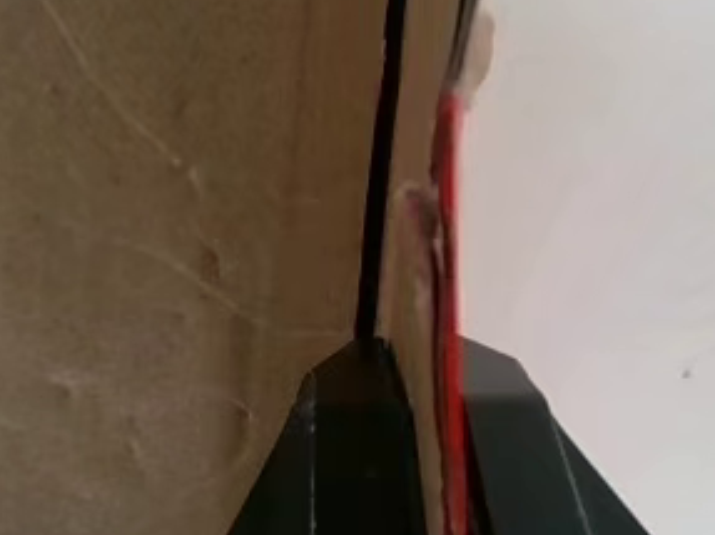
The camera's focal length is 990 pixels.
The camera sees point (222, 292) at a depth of 0.11m.
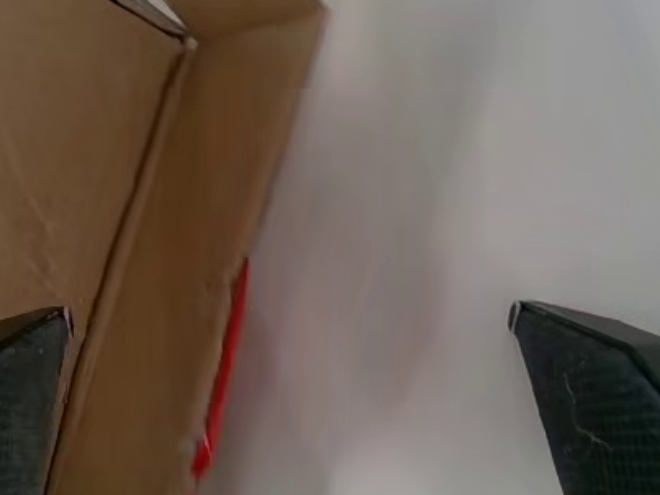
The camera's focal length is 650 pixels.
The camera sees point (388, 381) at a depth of 0.12m.
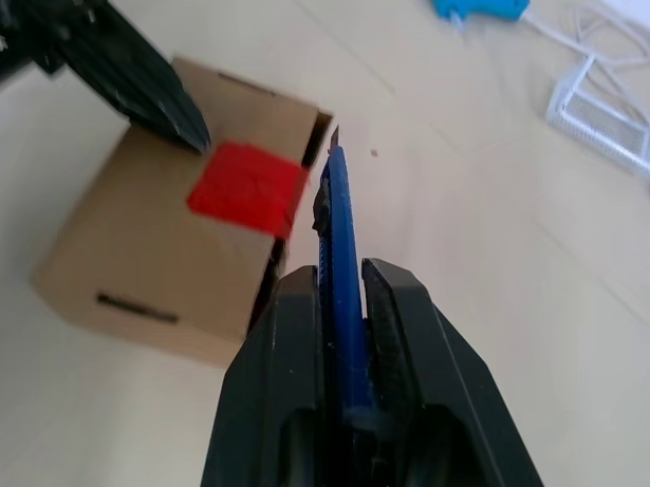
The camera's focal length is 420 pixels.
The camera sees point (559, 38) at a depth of 0.47m.
